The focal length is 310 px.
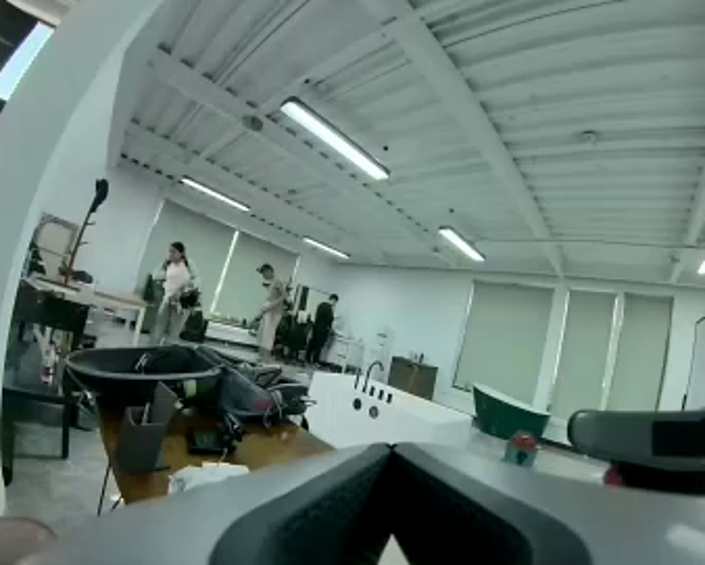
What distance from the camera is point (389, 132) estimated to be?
2.643 m

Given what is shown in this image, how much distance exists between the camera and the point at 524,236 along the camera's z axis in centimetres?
373.9

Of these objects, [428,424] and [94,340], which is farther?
[94,340]

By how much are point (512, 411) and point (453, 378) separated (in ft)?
3.770

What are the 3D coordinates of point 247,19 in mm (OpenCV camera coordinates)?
(-775, -1850, 1809)

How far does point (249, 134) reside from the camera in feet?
10.949

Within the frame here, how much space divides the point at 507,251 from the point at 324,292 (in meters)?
3.124

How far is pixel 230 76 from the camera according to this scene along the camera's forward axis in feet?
7.958

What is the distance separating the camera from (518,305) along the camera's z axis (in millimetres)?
4507

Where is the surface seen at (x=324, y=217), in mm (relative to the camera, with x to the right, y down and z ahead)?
(-475, -1078, 5196)

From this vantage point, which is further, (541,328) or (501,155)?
(541,328)

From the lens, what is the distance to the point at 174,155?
402.7 centimetres

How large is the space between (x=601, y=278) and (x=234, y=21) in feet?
17.189

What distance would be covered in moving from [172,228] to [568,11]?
5.563m

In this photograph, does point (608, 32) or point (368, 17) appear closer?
point (608, 32)

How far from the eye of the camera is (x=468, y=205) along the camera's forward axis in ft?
11.342

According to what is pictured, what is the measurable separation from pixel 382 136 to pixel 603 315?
12.904 feet

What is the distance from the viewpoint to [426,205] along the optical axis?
149.11 inches

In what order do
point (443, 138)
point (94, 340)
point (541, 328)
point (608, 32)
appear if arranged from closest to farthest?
point (608, 32) < point (443, 138) < point (94, 340) < point (541, 328)

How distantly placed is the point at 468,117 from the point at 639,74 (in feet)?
3.725

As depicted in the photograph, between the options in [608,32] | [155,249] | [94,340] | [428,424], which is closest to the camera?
[608,32]

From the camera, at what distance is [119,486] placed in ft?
1.385

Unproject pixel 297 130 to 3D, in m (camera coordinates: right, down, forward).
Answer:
(-0.571, -1.531, 2.987)
